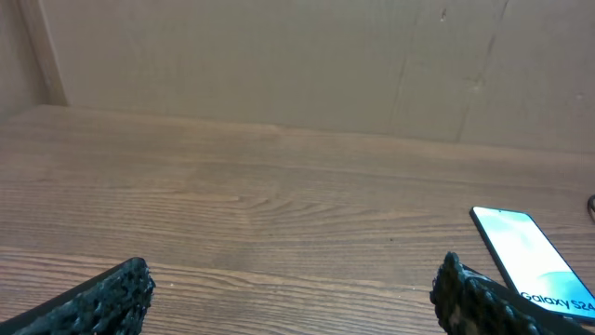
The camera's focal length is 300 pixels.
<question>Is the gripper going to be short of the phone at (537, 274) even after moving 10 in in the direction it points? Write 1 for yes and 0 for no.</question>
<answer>0</answer>
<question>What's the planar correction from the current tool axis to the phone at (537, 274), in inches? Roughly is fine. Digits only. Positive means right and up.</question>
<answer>[10, -7]</answer>
